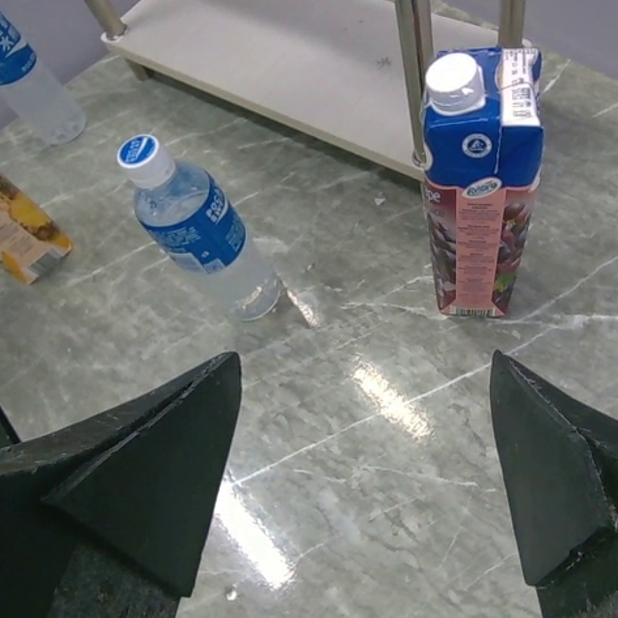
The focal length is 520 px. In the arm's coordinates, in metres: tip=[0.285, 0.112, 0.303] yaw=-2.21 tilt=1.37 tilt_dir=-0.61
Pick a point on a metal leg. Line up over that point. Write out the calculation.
Metal leg: pixel (421, 35)
Going straight down, the gripper lands at: (431, 497)
Error right in the picture ≈ 0.017 m
Error up in the picture ≈ 0.282 m
Picture right, in the arm's axes = (cos(yaw), sin(yaw)) = (cos(-2.21), sin(-2.21)) = (-0.597, -0.803)
Picture up, in the arm's axes = (-sin(yaw), cos(yaw)) = (0.803, -0.597)
Move = error right · picture right + error up · picture up = 0.017 · (-0.597, -0.803) + 0.282 · (0.803, -0.597) = (0.216, -0.182) m
New position = tip + move = (0.285, 0.112) + (0.216, -0.182) = (0.501, -0.070) m
Length of the move = √(0.216² + (-0.182)²) = 0.282 m
Lined up before moving (within 0.02 m)? 0.282 ≥ 0.02, so no
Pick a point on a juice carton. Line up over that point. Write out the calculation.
Juice carton: pixel (482, 128)
Going straight down, the gripper lands at: (431, 497)
Error right in the picture ≈ 0.049 m
Error up in the picture ≈ 0.160 m
Picture right, in the arm's axes = (cos(yaw), sin(yaw)) = (cos(-2.21), sin(-2.21)) = (-0.597, -0.803)
Picture up, in the arm's axes = (-sin(yaw), cos(yaw)) = (0.803, -0.597)
Move = error right · picture right + error up · picture up = 0.049 · (-0.597, -0.803) + 0.160 · (0.803, -0.597) = (0.099, -0.135) m
New position = tip + move = (0.285, 0.112) + (0.099, -0.135) = (0.384, -0.023) m
Length of the move = √(0.099² + (-0.135)²) = 0.167 m
Lined up before moving (within 0.02 m)? 0.167 ≥ 0.02, so no
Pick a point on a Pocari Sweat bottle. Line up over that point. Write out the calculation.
Pocari Sweat bottle: pixel (180, 205)
Going straight down, the gripper lands at: (431, 497)
Error right in the picture ≈ -0.158 m
Error up in the picture ≈ 0.174 m
Picture right, in the arm's axes = (cos(yaw), sin(yaw)) = (cos(-2.21), sin(-2.21)) = (-0.597, -0.803)
Picture up, in the arm's axes = (-sin(yaw), cos(yaw)) = (0.803, -0.597)
Move = error right · picture right + error up · picture up = -0.158 · (-0.597, -0.803) + 0.174 · (0.803, -0.597) = (0.234, 0.023) m
New position = tip + move = (0.285, 0.112) + (0.234, 0.023) = (0.519, 0.135) m
Length of the move = √(0.234² + 0.023²) = 0.235 m
Lined up before moving (within 0.02 m)? 0.235 ≥ 0.02, so no
